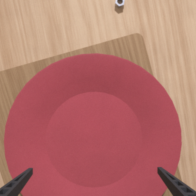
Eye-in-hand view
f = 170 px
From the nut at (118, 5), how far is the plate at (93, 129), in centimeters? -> 18.9 centimeters
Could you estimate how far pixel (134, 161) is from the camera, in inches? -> 10.2 inches
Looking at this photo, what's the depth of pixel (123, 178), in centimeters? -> 25.9 centimeters
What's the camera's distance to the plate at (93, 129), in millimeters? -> 255 millimeters
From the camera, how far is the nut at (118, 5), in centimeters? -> 24.7 centimeters
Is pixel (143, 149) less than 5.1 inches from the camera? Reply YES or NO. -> NO
